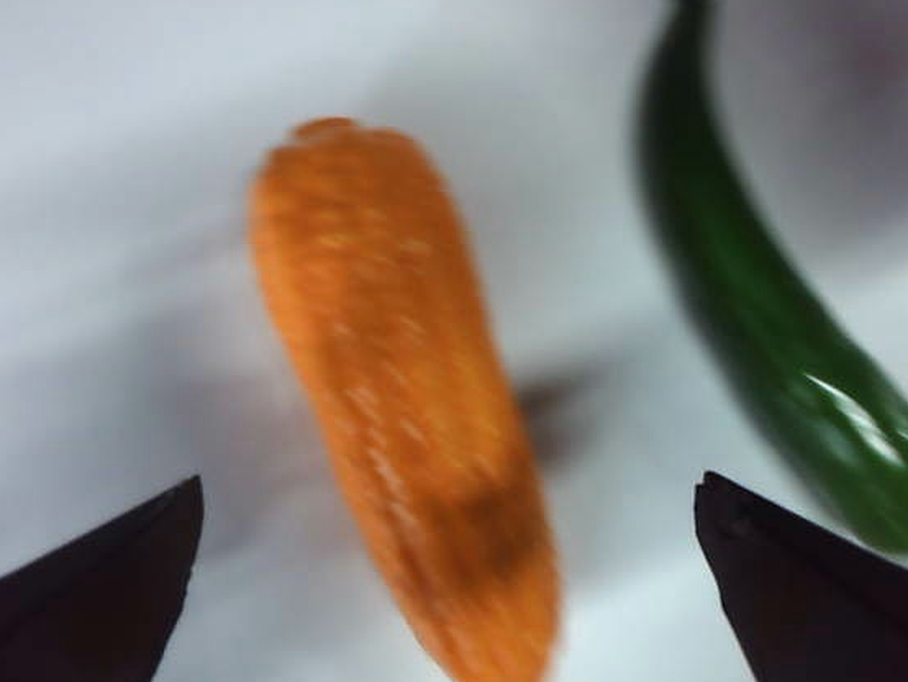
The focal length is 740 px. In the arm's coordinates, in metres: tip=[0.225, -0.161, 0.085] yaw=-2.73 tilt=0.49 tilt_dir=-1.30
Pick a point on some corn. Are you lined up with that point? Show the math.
Corn: at (408, 400)
Spot straight below the gripper: (447, 495)
Error right in the picture ~ -0.007 m
Error up in the picture ~ 0.018 m
Picture right, in the arm's axes = (cos(yaw), sin(yaw)) = (cos(-2.73), sin(-2.73)) = (-0.916, -0.400)
Picture up, in the arm's axes = (-sin(yaw), cos(yaw)) = (0.400, -0.916)
Move = error right * picture right + error up * picture up = -0.007 * (-0.916, -0.400) + 0.018 * (0.400, -0.916) = (0.014, -0.014) m
Goal = tip + move = (0.225, -0.161) + (0.014, -0.014) = (0.239, -0.175) m
Distance to move = sqrt(0.014**2 + (-0.014)**2) = 0.01980 m
Lined up (within 0.02 m)? 0.01980 < 0.02, so yes
